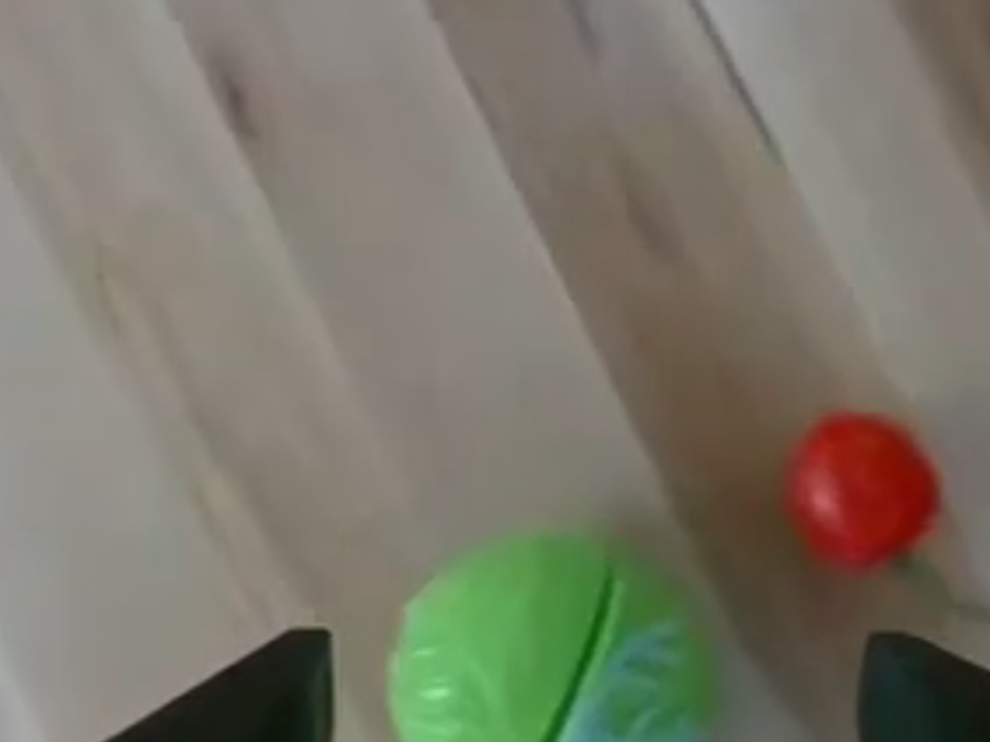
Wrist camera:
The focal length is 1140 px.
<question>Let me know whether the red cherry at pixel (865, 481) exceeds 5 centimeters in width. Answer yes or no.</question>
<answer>no</answer>
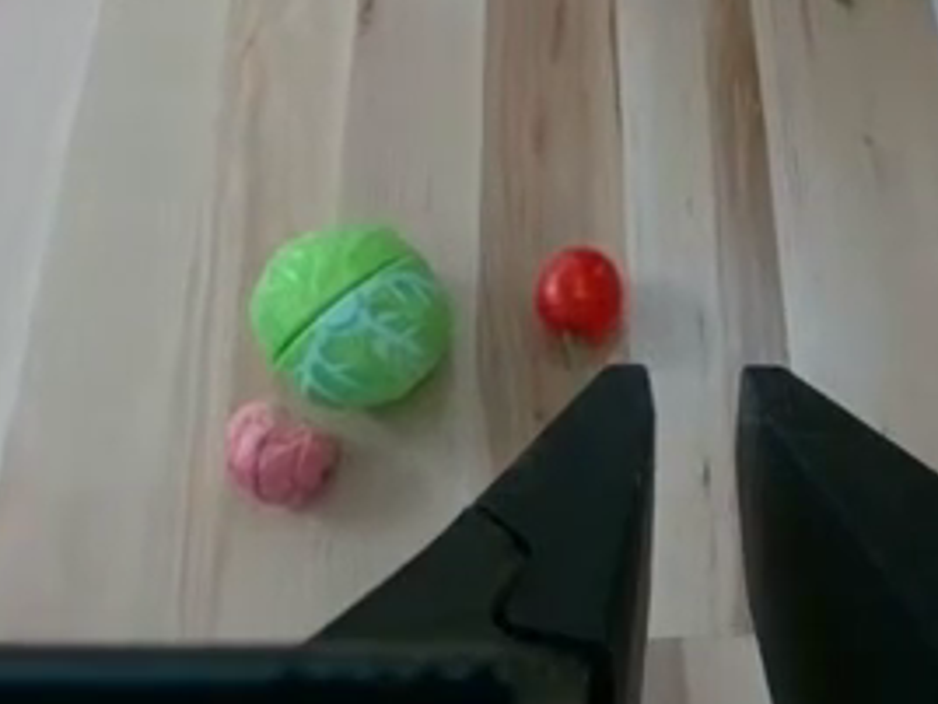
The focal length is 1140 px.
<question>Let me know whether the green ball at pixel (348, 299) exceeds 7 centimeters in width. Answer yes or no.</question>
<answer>no</answer>
